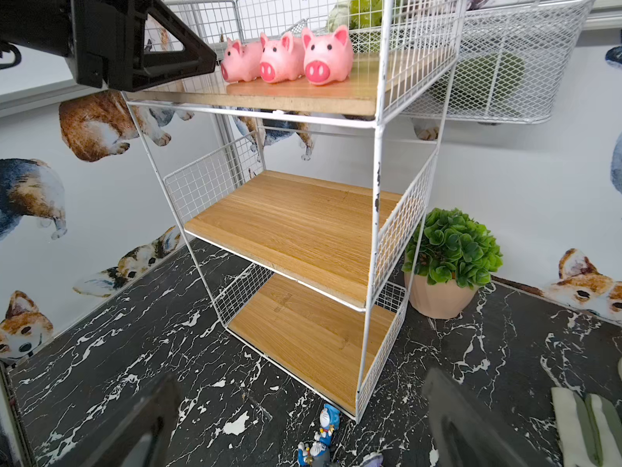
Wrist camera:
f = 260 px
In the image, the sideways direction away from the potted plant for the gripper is left.
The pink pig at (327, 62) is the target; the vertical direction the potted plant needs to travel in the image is up.
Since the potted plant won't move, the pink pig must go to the right in the image to meet it.
